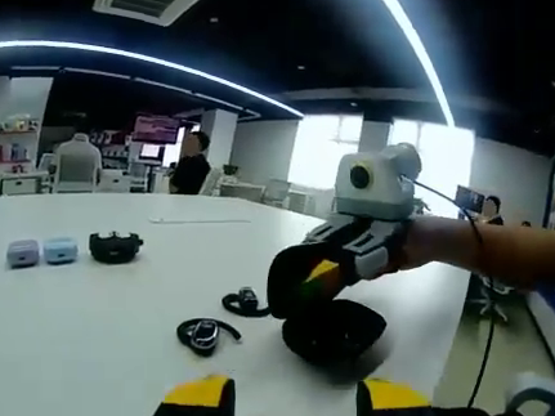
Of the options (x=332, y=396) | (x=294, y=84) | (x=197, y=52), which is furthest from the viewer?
(x=294, y=84)

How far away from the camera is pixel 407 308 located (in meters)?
0.299

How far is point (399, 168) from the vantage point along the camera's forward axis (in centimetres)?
24.2

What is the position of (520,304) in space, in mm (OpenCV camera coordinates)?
(3479, 1207, 2524)

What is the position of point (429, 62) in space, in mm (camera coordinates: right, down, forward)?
(1563, -1647, 2292)

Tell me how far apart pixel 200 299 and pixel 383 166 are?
215 millimetres

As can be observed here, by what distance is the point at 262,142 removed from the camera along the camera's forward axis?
6.542 meters

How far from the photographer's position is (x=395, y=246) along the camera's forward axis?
0.230m

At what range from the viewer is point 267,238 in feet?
1.865

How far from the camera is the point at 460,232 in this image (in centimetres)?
27.2

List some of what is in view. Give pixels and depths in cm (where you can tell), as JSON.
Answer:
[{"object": "white table", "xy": [31, 352]}, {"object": "black earbud case", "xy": [334, 329], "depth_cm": 18.6}]

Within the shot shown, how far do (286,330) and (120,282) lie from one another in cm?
18.4

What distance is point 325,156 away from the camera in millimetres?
5581

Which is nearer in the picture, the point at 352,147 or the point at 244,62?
the point at 244,62

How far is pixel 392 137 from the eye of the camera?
470.7cm

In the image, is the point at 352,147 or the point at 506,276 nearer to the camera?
the point at 506,276

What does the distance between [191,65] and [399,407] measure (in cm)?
478.5

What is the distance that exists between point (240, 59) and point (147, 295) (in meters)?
4.306
